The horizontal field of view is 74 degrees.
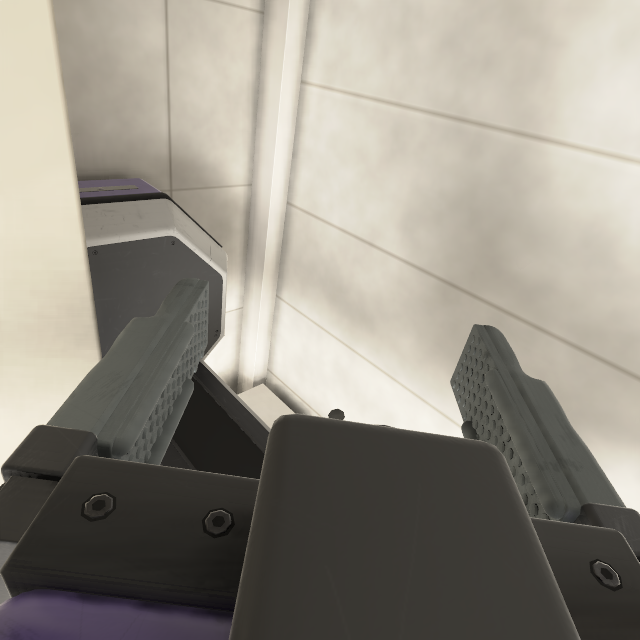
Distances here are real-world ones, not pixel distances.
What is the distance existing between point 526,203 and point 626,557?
776 mm

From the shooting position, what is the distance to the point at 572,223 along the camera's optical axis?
0.696 m

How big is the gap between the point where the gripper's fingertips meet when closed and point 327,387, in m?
1.144

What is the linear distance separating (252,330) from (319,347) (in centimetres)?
26.3

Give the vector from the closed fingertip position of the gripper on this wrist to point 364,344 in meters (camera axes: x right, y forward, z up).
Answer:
(0.111, 0.963, -0.060)

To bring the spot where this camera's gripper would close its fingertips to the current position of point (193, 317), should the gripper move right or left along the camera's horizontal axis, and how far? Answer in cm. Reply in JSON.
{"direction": "left", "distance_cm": 4.5}

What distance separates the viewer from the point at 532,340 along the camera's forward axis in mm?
795

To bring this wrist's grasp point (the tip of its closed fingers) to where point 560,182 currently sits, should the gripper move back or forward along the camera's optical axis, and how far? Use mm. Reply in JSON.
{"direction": "forward", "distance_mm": 535}

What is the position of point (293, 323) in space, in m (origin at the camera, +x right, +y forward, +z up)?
(-0.083, 1.324, -0.011)

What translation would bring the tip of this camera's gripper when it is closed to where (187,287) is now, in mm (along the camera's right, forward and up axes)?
(-50, -18, 16)

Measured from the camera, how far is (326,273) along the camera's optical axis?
1.155 m

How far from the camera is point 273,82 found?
40.39 inches

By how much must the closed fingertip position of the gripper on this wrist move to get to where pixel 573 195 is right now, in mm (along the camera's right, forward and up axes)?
(403, 527, 206)

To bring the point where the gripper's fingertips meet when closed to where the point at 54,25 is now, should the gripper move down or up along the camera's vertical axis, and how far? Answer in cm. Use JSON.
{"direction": "up", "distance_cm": 7.3}

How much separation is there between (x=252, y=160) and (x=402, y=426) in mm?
817

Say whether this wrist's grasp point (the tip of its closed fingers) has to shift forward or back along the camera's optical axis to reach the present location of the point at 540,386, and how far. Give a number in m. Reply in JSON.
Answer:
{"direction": "back", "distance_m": 0.034}

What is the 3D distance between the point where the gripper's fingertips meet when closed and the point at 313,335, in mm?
1110

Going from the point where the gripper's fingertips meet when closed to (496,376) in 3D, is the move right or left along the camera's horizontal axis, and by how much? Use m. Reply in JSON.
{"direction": "right", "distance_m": 0.047}

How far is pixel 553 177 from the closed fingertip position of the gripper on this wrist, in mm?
702

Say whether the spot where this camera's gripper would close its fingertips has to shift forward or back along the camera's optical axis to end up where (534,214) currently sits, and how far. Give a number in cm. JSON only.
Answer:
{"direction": "forward", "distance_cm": 57.7}
